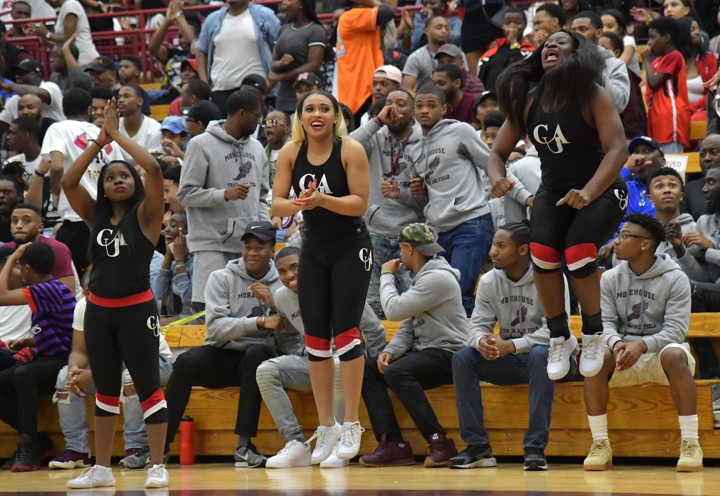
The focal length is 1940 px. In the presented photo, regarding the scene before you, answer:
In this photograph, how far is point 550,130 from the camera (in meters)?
8.76

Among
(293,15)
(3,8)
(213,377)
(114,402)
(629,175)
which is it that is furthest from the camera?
(3,8)

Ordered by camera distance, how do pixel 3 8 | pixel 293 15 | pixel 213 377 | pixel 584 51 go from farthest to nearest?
1. pixel 3 8
2. pixel 293 15
3. pixel 213 377
4. pixel 584 51

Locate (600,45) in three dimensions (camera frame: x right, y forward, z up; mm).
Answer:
(2076, 16701, 1744)

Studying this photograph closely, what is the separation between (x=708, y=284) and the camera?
12.1 m

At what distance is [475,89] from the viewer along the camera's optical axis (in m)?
17.7

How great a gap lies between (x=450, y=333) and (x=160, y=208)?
237 cm

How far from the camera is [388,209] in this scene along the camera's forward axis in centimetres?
1394

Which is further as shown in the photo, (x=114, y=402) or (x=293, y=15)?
(x=293, y=15)

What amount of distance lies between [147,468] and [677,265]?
11.8 feet

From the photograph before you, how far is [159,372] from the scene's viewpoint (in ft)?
35.1

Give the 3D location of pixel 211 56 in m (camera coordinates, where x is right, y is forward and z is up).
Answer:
(-1.63, 21.22, 2.09)

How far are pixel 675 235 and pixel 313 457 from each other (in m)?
2.99

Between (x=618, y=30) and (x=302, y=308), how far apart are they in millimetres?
8823

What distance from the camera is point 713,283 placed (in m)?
12.3

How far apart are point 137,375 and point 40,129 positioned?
9.82 meters

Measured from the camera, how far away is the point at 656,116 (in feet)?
57.1

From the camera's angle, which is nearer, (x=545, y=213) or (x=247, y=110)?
(x=545, y=213)

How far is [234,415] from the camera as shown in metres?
12.5

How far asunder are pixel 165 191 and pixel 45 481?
232 inches

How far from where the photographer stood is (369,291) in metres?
13.6

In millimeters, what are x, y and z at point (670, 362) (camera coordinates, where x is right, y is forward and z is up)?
(1645, 10272, -608)

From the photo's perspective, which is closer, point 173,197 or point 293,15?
point 173,197
